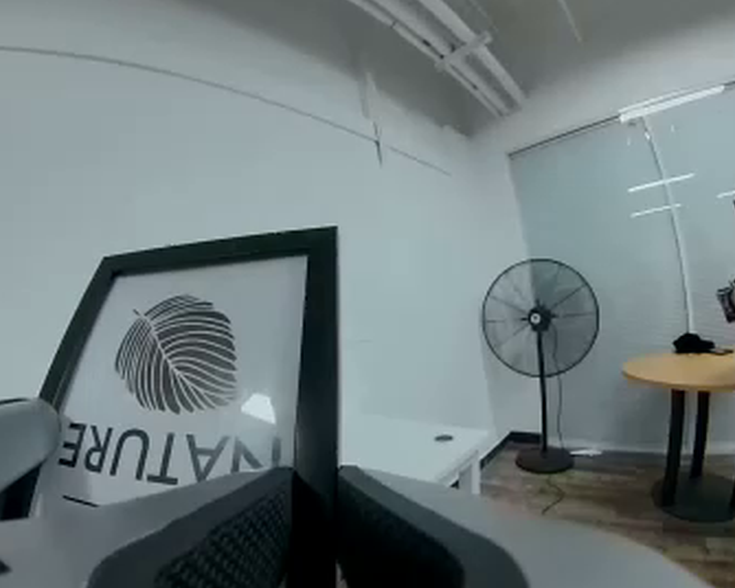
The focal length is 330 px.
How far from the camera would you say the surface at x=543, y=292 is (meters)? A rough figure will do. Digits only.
2.3

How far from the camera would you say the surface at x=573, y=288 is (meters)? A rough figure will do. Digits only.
2.1

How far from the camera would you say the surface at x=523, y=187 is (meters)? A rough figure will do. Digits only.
2.6

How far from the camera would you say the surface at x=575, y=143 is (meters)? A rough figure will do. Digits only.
2.3

